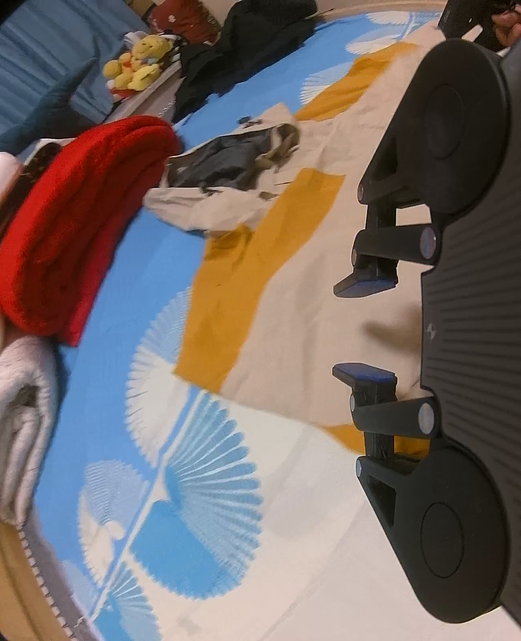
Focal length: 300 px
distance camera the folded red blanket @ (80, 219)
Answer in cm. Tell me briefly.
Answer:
Looks like 49 centimeters.
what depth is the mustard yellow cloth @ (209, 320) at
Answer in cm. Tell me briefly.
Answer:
Maybe 33 centimeters.
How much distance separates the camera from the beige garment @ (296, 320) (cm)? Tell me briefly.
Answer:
About 27 centimeters.
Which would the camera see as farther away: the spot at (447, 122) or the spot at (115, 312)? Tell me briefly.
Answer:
the spot at (115, 312)
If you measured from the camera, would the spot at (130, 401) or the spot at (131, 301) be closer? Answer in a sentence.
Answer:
It looks like the spot at (130, 401) is nearer.
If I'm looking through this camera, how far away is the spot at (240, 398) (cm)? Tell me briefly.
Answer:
About 29 centimeters.
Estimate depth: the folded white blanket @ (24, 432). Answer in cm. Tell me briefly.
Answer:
Maybe 46 centimeters.
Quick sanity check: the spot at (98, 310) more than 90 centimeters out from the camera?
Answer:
no
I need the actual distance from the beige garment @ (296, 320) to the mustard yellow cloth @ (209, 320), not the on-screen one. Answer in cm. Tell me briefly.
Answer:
Roughly 11 centimeters in a straight line.
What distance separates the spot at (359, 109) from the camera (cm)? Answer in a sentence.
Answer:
I'd estimate 35 centimeters.
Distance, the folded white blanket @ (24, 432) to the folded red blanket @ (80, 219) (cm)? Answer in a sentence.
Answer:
It comes to 48 centimeters.
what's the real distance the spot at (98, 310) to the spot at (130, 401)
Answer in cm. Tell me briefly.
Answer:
approx 26 centimeters
